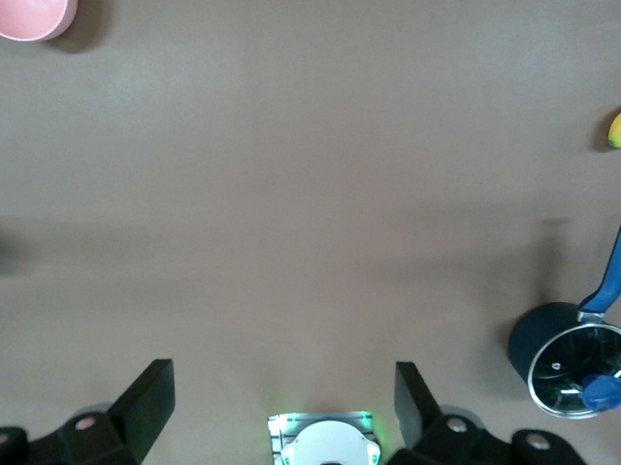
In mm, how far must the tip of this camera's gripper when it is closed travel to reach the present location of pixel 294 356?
532

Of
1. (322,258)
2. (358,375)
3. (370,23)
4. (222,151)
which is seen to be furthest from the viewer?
(358,375)

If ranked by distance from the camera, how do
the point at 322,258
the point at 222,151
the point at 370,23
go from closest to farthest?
1. the point at 370,23
2. the point at 222,151
3. the point at 322,258

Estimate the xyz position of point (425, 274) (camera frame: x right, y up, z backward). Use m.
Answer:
(0.186, -0.067, -0.620)

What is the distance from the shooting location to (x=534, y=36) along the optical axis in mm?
514

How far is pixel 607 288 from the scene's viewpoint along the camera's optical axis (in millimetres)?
524

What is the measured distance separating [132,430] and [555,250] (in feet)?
2.18

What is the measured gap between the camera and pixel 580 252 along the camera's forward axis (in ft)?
1.98

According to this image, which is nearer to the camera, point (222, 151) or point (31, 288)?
point (222, 151)

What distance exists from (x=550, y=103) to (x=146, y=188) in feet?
2.03

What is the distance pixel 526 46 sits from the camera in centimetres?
51.8

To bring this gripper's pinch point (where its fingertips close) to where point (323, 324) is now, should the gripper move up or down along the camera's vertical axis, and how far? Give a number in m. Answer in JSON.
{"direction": "down", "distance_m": 0.096}

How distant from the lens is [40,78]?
21.32 inches

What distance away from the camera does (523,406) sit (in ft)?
2.27

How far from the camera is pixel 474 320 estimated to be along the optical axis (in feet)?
2.11

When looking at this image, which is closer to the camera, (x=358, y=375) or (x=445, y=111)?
(x=445, y=111)

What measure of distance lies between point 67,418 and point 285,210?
0.60 metres

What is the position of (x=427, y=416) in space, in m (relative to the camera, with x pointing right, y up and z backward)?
(0.035, -0.055, -0.113)

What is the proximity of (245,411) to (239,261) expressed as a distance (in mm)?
306

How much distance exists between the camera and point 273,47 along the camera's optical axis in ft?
1.72

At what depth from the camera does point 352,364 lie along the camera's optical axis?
0.67 meters

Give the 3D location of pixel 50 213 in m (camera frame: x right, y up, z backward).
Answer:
(-0.423, 0.033, -0.601)

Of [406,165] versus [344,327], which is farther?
[344,327]

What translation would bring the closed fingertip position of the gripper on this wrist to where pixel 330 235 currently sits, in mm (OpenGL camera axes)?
(39, 57, -439)

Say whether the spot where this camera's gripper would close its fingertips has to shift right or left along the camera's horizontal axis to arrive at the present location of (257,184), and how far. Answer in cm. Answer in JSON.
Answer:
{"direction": "left", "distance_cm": 7.5}

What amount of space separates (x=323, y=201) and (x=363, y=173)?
7.5 centimetres

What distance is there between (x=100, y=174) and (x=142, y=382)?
0.55m
